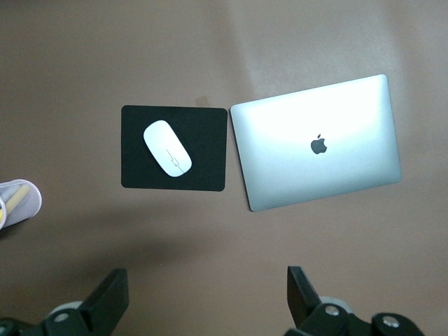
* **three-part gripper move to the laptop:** Right: 0.19 meters, up: 0.08 meters and forward: 0.37 meters
